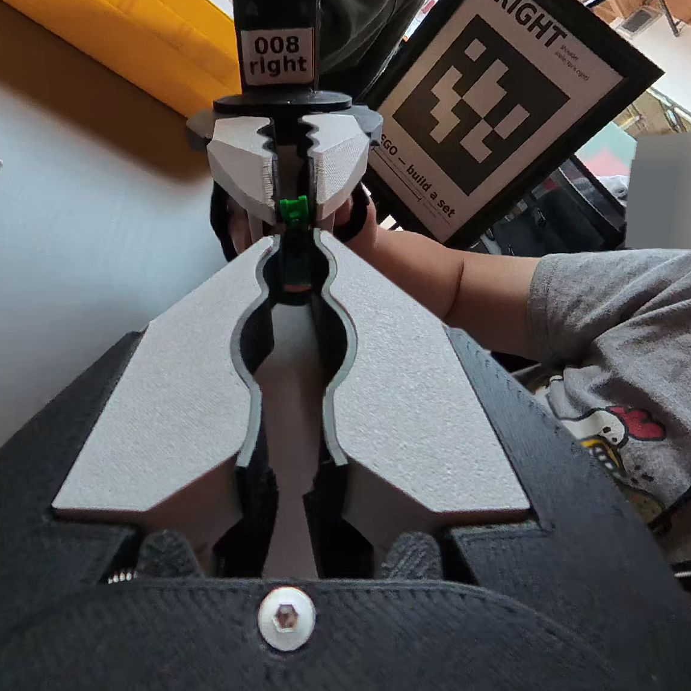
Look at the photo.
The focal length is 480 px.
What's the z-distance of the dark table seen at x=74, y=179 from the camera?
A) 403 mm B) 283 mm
B) 283 mm
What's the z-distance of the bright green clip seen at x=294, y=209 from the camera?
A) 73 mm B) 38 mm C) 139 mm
C) 139 mm
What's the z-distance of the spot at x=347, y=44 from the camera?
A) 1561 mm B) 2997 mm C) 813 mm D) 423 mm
C) 813 mm
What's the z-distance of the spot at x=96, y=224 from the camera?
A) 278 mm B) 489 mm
A) 278 mm
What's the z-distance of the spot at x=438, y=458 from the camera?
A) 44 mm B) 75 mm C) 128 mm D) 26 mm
B) 75 mm
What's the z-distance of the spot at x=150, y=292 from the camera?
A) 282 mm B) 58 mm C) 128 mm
A) 282 mm
